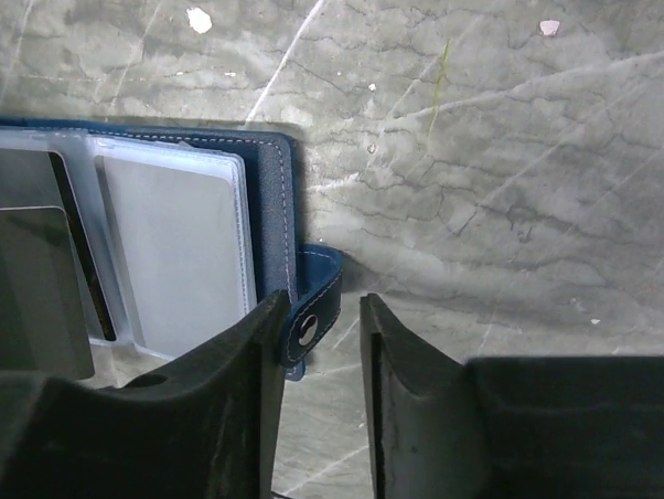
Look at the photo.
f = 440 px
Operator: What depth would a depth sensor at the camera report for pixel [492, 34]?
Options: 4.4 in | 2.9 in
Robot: 4.4 in
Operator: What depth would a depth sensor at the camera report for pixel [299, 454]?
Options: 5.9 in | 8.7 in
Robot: 8.7 in
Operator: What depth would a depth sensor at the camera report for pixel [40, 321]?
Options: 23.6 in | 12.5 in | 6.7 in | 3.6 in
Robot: 6.7 in
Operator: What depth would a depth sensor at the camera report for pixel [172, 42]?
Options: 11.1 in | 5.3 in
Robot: 5.3 in
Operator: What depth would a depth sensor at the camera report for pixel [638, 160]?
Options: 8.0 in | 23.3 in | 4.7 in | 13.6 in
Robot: 4.7 in
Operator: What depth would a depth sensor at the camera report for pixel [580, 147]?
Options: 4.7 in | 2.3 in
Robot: 4.7 in
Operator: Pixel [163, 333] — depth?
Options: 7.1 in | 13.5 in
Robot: 7.1 in
